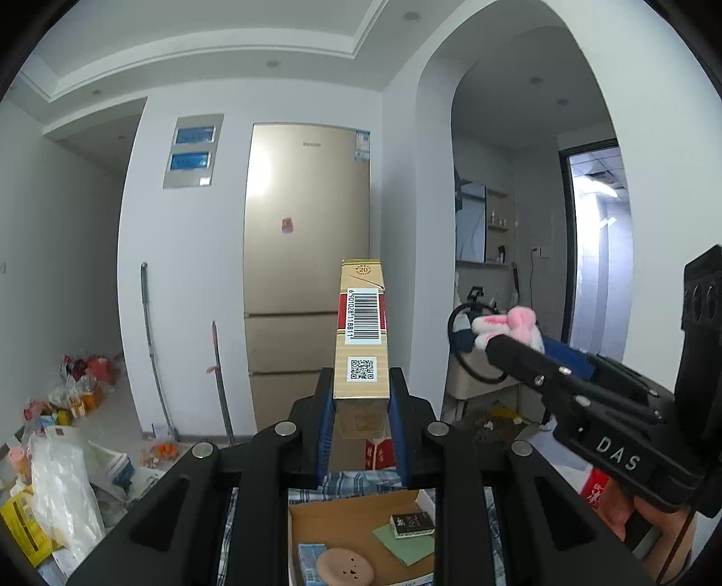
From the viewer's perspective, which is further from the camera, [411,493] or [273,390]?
[273,390]

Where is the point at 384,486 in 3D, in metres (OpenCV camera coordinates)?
(0.044, 0.343, 0.441)

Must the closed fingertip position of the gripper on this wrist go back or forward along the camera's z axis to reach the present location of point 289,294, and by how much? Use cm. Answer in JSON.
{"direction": "forward", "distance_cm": 94.2}

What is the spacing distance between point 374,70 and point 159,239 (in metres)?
1.70

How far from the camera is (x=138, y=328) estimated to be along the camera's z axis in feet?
4.25

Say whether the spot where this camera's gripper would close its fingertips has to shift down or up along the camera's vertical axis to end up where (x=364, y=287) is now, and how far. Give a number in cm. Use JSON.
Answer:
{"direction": "up", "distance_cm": 4.3}

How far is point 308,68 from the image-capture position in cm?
128.0

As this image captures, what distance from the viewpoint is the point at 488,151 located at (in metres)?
1.86

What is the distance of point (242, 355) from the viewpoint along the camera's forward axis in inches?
60.17

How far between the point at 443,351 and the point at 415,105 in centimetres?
135.4

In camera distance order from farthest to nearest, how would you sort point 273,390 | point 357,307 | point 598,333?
point 598,333
point 273,390
point 357,307

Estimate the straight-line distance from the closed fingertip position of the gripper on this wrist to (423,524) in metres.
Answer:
0.39

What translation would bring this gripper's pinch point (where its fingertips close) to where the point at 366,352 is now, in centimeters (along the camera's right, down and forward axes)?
(0.2, -1.5, -1.7)

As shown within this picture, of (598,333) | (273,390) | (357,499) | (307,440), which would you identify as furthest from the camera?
(598,333)

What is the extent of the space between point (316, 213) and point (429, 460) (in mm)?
1096

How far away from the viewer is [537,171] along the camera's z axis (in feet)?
5.64

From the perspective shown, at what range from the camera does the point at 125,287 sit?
4.067ft

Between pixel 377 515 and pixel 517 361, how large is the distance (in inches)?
16.73

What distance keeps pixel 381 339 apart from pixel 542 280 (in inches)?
85.62

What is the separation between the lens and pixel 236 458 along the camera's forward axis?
67 mm

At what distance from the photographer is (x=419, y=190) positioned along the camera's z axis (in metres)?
1.27

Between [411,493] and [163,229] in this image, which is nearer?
[411,493]

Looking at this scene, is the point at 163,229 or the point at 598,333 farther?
the point at 598,333

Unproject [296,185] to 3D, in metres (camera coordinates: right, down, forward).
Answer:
(-0.263, -0.480, 1.023)

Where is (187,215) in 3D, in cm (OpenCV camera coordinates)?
(-101.6, -51.6, 132.3)

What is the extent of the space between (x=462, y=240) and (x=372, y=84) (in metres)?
1.31

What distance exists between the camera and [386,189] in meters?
1.60
